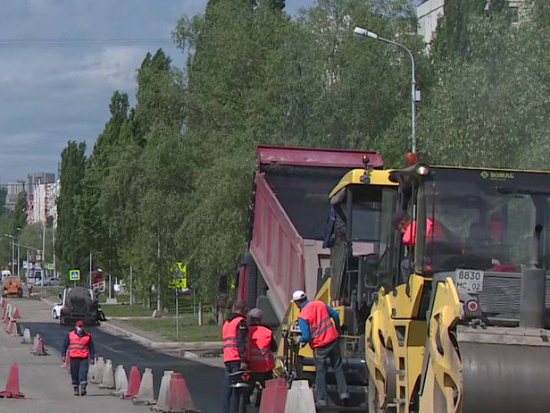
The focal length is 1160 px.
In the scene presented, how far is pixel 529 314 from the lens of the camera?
38.5ft

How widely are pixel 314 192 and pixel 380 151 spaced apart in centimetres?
1546

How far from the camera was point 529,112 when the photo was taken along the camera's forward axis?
23121mm

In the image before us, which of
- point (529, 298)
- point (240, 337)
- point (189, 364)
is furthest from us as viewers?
point (189, 364)

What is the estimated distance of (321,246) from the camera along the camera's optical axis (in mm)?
19789

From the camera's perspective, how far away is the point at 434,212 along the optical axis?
13.2 meters

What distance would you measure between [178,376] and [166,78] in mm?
28950

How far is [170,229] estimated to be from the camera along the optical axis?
149 feet

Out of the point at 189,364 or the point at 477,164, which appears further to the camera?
the point at 189,364

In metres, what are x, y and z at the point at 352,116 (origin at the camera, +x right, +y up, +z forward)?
(2.61, 3.04, 39.41)

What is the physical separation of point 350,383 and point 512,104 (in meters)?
9.95

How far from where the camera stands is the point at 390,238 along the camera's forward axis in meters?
14.4

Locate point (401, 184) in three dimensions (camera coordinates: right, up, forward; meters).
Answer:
(1.51, 0.26, 13.88)

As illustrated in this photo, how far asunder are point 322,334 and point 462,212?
4082mm

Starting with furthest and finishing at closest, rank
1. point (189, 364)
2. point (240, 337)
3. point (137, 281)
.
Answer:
point (137, 281), point (189, 364), point (240, 337)

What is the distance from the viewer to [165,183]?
149ft

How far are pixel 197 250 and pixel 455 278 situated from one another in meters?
28.2

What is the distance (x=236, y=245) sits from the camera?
127 ft

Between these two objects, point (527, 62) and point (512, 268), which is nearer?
point (512, 268)

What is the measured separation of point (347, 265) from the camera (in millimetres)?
16958

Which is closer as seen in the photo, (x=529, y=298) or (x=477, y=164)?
(x=529, y=298)

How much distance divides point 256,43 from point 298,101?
4.22m

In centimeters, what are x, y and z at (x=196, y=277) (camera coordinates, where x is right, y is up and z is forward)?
(-303, -275, 4513)
